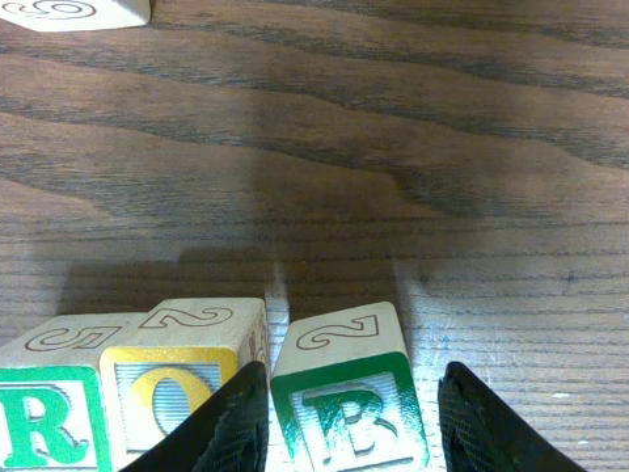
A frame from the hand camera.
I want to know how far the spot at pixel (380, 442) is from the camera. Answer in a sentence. From the lens, the spot at pixel (380, 442) is about 0.086 m away.
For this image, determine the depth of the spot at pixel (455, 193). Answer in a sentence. From where the picture was taken, the spot at pixel (455, 193) is about 0.109 m away.
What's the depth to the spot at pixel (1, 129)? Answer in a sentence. In this image, the depth of the spot at pixel (1, 129) is roughly 0.116 m.
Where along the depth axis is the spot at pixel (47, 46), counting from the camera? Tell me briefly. The spot at pixel (47, 46) sits 0.111 m from the camera.
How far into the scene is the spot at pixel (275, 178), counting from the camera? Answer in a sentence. The picture puts the spot at pixel (275, 178) at a depth of 0.113 m.
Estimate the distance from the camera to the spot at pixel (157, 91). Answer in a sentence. Looking through the camera, the spot at pixel (157, 91) is about 0.111 m away.
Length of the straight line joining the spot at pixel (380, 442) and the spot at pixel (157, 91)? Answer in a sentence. The real-world distance between the spot at pixel (380, 442) and the spot at pixel (157, 91) is approximately 0.098 m.
